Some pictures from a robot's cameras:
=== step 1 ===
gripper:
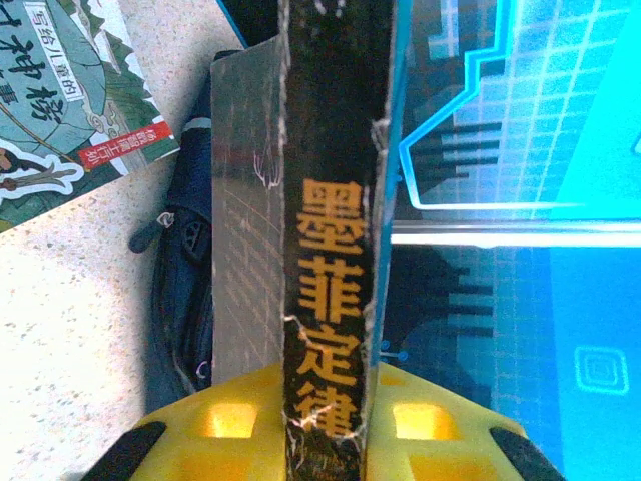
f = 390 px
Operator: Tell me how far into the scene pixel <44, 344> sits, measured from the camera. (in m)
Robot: 0.244 metres
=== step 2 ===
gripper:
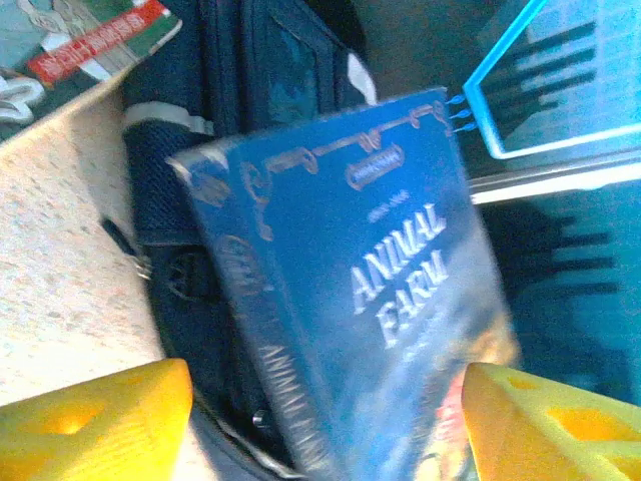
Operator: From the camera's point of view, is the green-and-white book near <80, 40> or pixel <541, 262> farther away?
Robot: Pixel <541, 262>
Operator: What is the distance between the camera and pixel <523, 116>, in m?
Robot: 0.608 metres
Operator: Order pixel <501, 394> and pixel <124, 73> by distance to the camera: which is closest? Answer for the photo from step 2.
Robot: Pixel <501, 394>
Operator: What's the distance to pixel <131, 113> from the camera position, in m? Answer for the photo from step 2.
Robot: 0.231 metres
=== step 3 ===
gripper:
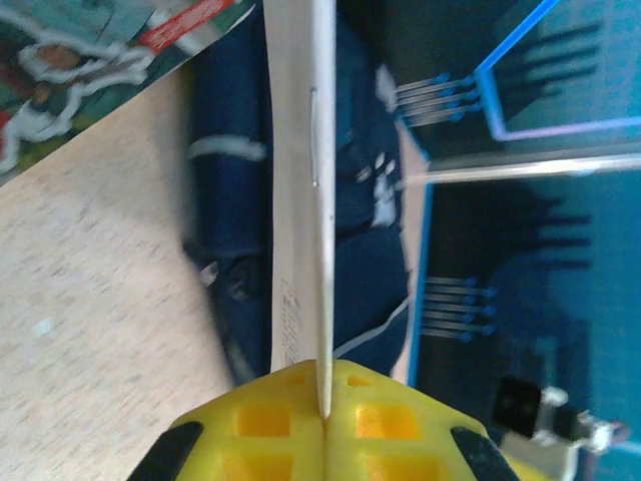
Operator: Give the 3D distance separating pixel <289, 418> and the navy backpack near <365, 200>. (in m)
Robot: 0.339 metres
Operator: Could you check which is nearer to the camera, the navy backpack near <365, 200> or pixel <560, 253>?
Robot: The navy backpack near <365, 200>
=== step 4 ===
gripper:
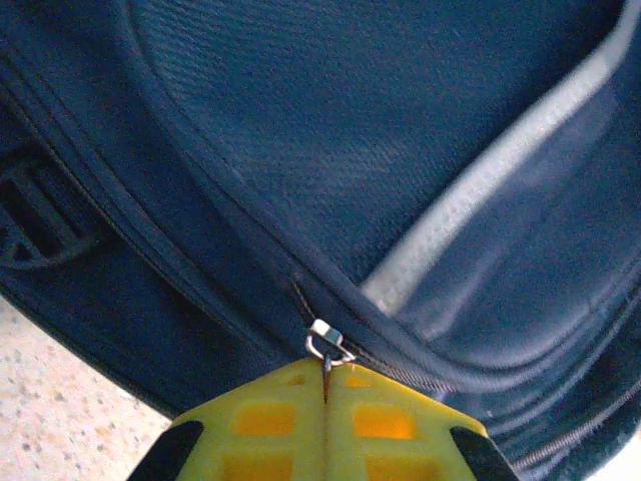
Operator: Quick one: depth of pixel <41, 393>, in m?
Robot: 0.156 metres
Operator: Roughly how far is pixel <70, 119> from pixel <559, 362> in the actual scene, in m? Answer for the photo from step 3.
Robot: 0.795 metres
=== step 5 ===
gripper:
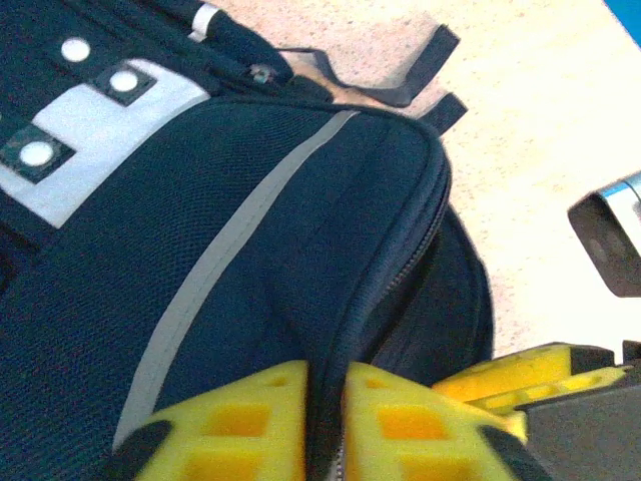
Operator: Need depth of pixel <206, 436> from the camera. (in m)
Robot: 0.061 metres
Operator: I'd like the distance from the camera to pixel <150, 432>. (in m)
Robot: 0.061 metres
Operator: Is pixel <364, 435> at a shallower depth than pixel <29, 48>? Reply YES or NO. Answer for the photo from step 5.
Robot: YES
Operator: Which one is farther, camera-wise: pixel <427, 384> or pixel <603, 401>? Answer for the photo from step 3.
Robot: Pixel <427, 384>
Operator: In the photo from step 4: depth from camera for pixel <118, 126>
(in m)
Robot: 0.086 metres
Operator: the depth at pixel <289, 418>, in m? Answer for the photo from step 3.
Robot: 0.069 metres
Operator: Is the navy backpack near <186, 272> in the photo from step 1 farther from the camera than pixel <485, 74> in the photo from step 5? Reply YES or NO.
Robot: NO
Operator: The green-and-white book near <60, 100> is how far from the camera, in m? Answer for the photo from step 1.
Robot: 0.245 metres
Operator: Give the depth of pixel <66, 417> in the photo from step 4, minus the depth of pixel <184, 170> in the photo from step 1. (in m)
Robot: -0.171 metres
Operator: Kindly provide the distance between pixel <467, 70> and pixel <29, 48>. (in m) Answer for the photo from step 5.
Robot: 0.350 metres
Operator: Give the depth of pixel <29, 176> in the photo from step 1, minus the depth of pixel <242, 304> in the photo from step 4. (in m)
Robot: 0.135 metres
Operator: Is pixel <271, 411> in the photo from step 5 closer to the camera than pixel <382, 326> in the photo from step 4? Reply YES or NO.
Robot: YES
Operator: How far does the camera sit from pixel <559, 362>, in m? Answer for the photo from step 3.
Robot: 0.692 metres
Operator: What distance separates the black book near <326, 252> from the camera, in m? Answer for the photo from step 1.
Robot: 0.054 metres
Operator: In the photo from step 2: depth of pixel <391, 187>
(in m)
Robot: 0.138 metres
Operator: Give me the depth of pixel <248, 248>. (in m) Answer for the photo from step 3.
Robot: 0.297 metres
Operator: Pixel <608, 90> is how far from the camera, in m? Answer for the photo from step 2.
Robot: 0.542 metres
